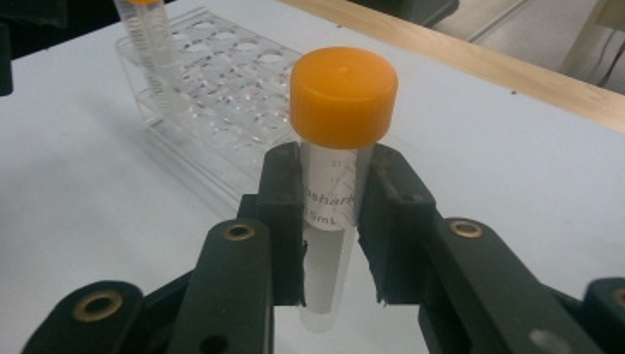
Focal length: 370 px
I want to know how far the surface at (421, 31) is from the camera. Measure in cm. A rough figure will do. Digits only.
46
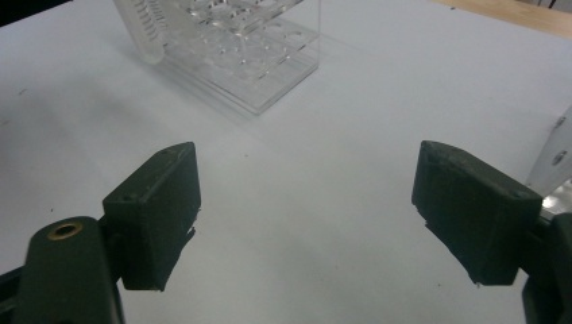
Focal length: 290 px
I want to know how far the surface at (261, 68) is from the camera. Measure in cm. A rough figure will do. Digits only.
22
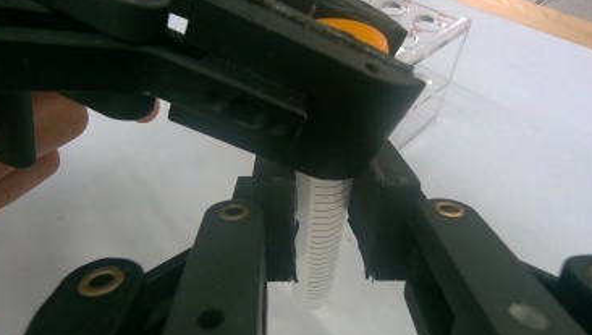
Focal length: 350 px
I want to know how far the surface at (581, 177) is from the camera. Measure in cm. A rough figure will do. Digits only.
21
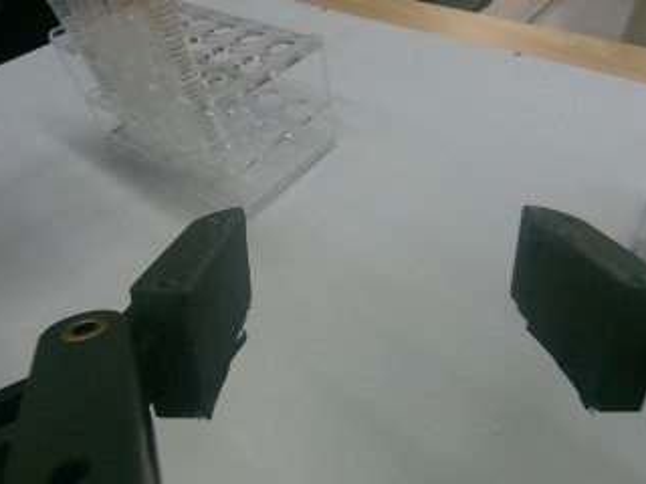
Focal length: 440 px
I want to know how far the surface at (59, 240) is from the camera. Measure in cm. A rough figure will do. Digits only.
26
